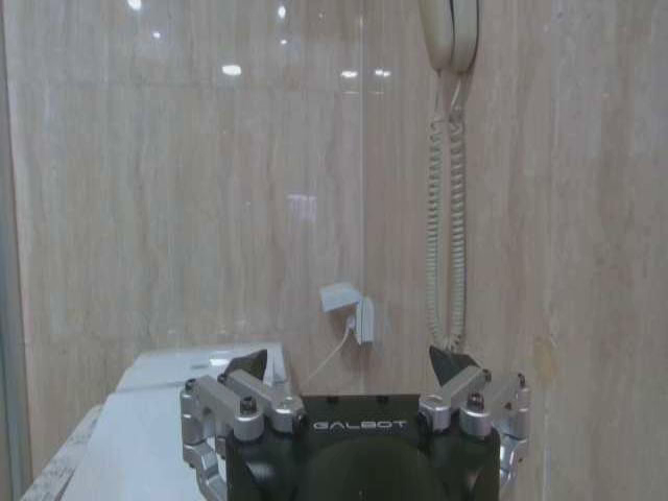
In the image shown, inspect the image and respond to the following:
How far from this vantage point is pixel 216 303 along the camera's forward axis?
0.98 meters

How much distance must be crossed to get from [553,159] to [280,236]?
0.79 meters

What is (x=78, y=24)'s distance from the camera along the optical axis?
35.05 inches

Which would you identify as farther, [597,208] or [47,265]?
[47,265]

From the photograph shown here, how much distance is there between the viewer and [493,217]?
1.246 feet

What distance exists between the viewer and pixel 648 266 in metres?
0.22

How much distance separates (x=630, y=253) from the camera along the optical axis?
0.747ft

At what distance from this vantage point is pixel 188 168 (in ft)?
3.11

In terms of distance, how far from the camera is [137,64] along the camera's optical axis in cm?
91.3

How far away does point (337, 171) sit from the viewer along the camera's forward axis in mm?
1010

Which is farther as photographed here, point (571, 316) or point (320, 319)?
point (320, 319)

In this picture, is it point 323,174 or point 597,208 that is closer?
point 597,208

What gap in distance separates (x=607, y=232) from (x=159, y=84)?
1.03 m

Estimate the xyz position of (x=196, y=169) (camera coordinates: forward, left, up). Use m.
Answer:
(0.950, 0.406, 0.189)

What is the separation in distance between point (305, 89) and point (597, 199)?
2.825 feet

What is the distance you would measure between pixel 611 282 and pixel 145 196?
3.337 ft

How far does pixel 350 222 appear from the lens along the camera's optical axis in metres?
1.02

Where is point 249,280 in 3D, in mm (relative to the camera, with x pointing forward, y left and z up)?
(989, 265, -46)

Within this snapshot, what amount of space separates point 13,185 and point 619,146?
125.4 centimetres

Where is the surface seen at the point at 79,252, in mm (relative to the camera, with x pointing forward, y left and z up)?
(919, 716, 15)
